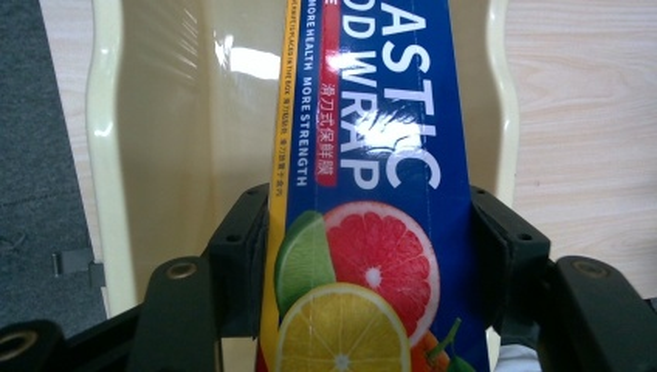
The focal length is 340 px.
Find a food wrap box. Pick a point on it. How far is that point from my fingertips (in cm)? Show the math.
Where the fingertips would meet: pixel (357, 208), depth: about 11.4 cm
Food wrap box: pixel (371, 299), depth: about 7.5 cm
Ahead = object depth - fingertip depth = 7.5 - 11.4 = -3.9 cm
Right of the fingertips: about 0.0 cm
Down from the fingertips: about 1.8 cm
Distance = sqrt(ahead^2 + right^2 + down^2) = sqrt((-3.9)^2 + 0.0^2 + 1.8^2) = 4.3 cm
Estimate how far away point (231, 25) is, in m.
0.26
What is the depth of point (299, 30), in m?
0.10
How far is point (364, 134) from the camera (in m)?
0.09
